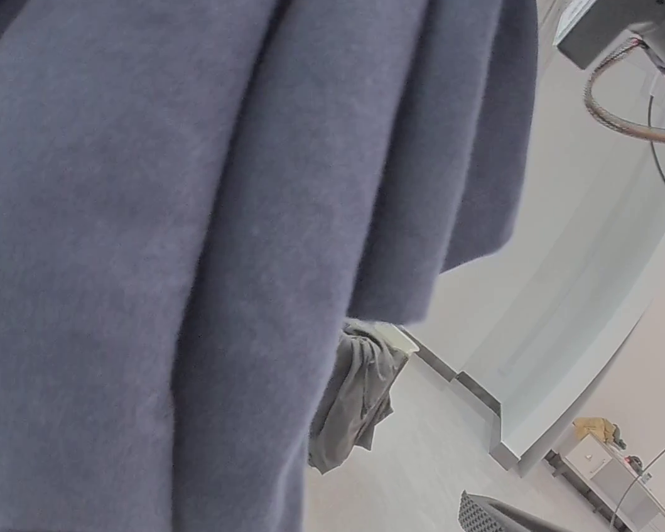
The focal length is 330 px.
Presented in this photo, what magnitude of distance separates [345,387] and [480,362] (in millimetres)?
2133

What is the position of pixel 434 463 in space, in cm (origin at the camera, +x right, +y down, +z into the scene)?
(39.8, 70.8, 104.0)

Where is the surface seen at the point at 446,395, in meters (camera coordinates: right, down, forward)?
(0.721, 0.773, 1.866)

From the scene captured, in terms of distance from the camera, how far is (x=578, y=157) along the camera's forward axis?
6.820ft

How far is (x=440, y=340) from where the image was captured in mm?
2305

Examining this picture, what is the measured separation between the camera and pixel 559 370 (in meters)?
1.55

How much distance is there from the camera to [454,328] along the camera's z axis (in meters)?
2.27

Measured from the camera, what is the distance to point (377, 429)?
103.6 cm

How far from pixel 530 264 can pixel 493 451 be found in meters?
1.32

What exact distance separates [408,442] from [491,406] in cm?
152.2

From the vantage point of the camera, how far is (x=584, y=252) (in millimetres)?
2019

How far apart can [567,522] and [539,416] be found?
0.66m

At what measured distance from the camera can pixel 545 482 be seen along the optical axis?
1507 mm

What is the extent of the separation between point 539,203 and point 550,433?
1.55 meters

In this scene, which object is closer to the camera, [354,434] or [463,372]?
[354,434]

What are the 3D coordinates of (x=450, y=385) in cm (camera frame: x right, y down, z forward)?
(84.8, 80.8, 213.4)

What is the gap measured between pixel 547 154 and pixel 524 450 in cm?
200.7

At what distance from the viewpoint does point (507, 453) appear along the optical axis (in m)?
1.38

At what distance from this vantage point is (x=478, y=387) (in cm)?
228.1
